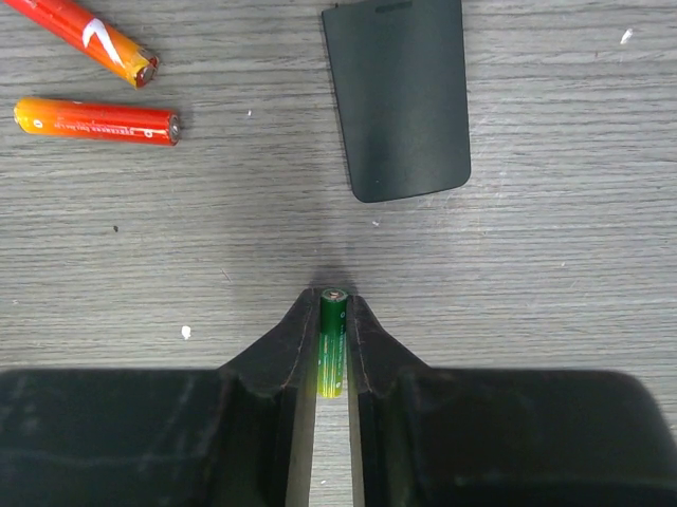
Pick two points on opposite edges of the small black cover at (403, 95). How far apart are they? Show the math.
Physical size: about 3.7 cm
Endpoints: (338, 107), (466, 85)
Size in the image = sqrt((466 - 338)^2 + (107 - 85)^2) = 130 px
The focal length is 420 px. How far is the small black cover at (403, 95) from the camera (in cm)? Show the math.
Distance from the camera = focal length * physical size / size in the image = 420 * 3.7 / 130 = 12.0 cm
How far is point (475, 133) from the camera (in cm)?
12.9
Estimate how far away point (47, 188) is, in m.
0.132
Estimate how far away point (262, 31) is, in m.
0.116
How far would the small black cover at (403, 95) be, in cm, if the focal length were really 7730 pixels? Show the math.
Distance from the camera = focal length * physical size / size in the image = 7730 * 3.7 / 130 = 220.0 cm
